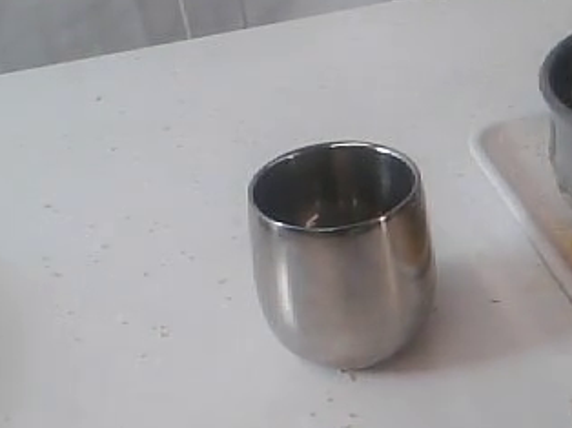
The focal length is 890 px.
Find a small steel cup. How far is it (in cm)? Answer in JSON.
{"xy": [343, 254], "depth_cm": 32.2}
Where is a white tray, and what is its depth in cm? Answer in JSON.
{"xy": [509, 148], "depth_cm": 51.0}
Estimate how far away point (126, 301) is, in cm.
42.6
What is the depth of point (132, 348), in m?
0.40
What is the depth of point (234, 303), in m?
0.42
